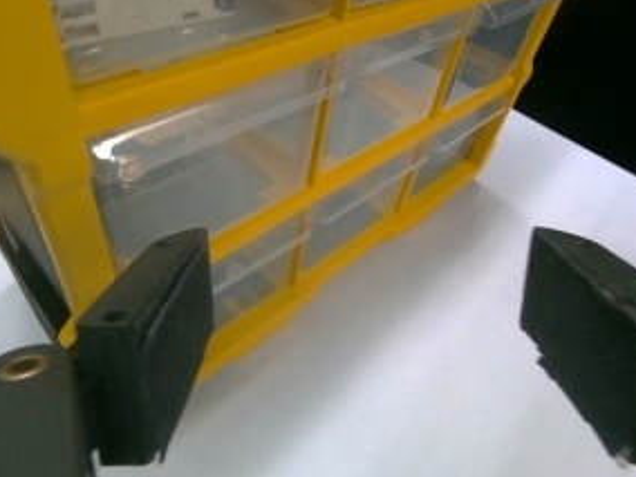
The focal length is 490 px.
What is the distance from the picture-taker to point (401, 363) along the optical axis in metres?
0.346

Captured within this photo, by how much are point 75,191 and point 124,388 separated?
103mm

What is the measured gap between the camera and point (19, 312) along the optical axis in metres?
0.325

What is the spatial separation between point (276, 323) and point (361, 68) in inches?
7.14

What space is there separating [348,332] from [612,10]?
84.5 centimetres

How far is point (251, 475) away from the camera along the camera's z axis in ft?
0.923

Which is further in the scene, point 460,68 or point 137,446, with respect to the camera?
point 460,68

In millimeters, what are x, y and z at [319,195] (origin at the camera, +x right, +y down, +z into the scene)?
(1, -24, 279)

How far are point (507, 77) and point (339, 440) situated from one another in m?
0.308

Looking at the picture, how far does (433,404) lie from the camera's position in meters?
0.329

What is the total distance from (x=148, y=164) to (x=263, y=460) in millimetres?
202

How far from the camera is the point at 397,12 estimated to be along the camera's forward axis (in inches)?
8.92

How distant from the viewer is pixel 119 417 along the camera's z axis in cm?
7.1

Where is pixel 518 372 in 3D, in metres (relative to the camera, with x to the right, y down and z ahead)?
(0.147, 0.099, 0.356)

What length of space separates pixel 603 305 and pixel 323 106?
18.2 cm

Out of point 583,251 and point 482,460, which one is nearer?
point 583,251

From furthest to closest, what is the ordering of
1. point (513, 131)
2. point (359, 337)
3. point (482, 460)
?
point (513, 131) > point (359, 337) > point (482, 460)

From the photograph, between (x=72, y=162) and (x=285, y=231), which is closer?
(x=72, y=162)

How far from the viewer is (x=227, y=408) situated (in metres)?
0.305

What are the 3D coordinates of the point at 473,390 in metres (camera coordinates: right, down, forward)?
(0.109, 0.107, 0.341)

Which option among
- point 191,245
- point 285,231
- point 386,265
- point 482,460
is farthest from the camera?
point 386,265

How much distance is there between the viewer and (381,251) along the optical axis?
0.411 m

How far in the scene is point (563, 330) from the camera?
0.089m
